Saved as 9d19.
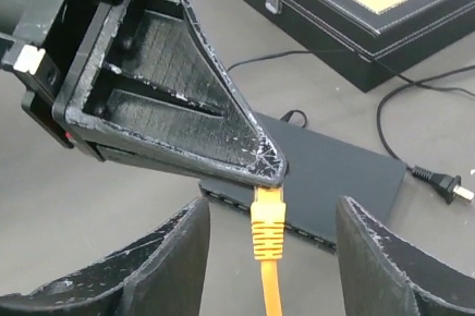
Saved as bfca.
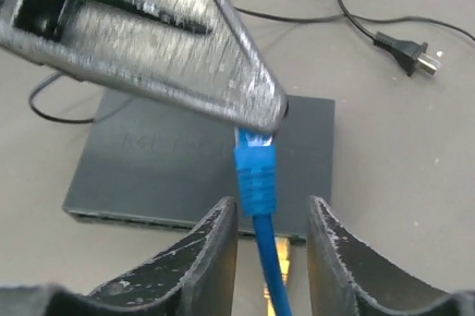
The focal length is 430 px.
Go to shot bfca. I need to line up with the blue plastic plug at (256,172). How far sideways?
5 mm to the left.
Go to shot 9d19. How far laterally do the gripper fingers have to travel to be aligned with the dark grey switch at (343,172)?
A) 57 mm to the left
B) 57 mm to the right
B
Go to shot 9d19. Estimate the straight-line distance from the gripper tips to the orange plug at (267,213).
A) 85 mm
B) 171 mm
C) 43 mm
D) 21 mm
D
